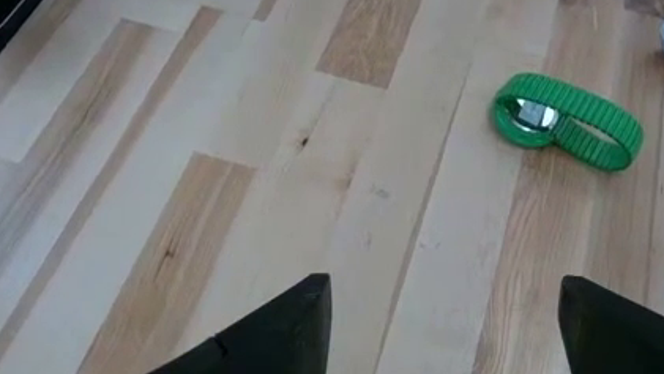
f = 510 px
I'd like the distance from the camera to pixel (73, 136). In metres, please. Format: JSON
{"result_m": 0.310}
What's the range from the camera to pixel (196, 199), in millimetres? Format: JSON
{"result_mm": 287}
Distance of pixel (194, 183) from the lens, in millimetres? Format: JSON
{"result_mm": 291}
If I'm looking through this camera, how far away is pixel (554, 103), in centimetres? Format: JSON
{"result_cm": 25.9}
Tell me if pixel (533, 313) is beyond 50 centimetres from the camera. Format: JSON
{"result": false}
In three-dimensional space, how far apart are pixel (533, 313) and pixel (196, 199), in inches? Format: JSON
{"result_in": 7.3}
